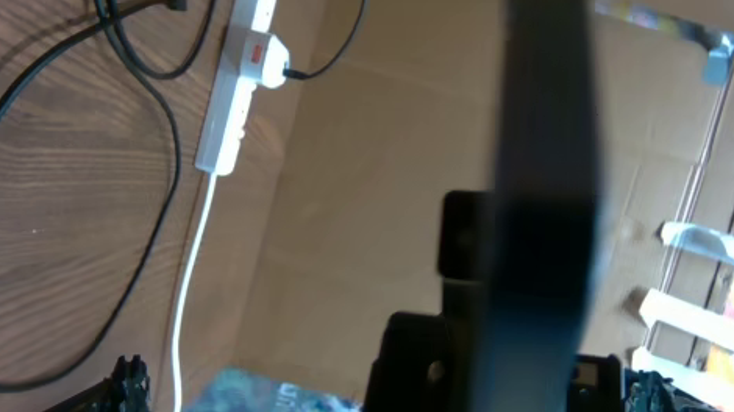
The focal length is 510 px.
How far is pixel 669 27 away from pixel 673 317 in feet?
1.782

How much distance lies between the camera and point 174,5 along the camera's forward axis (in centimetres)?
40.0

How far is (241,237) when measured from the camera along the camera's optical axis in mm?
789

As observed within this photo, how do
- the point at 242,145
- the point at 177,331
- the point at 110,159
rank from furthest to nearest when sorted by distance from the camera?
the point at 242,145, the point at 177,331, the point at 110,159

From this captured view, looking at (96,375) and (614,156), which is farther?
(614,156)

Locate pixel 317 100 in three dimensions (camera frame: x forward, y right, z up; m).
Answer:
(0.942, -0.088, 0.192)

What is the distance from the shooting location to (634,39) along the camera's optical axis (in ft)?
3.009

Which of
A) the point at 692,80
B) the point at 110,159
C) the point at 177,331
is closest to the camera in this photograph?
the point at 110,159

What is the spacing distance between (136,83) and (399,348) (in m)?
0.295

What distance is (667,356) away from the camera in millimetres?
921

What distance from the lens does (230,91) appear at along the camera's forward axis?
1.721 ft

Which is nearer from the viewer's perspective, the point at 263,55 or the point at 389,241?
the point at 263,55

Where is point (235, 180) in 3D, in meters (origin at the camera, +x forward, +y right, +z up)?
(0.678, -0.172, 0.033)

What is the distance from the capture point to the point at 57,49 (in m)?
0.274

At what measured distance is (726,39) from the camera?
90.8 cm

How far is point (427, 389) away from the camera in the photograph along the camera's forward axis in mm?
202

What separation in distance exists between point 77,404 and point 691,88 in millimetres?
1084

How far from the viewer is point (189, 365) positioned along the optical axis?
694 millimetres

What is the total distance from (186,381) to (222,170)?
0.327m

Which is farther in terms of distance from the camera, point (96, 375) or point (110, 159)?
point (96, 375)

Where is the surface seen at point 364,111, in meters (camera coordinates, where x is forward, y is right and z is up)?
(0.939, -0.003, 0.172)

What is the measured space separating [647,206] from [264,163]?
0.697 metres

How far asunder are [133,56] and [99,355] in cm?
25.0
